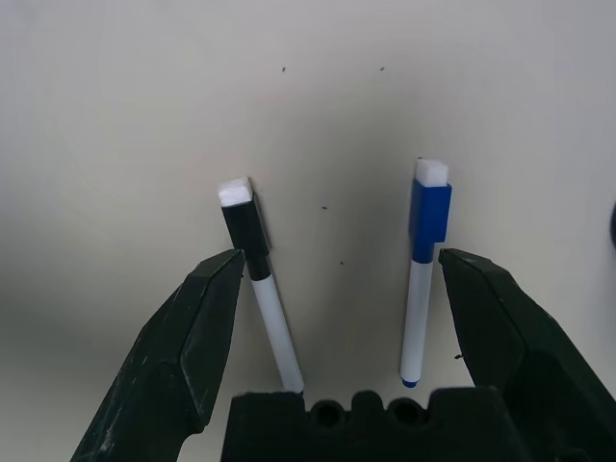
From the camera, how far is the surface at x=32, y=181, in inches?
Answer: Approximately 5.3 inches.
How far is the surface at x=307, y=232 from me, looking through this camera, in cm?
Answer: Roughly 15.1 centimeters.
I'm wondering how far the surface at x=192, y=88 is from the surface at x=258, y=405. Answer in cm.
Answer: I'd say 10.4 centimeters.
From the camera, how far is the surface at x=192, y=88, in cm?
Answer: Somewhere near 12.7 centimeters.
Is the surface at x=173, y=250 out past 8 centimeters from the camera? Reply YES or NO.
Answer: YES
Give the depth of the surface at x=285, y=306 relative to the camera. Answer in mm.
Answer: It's roughly 165 millimeters from the lens.
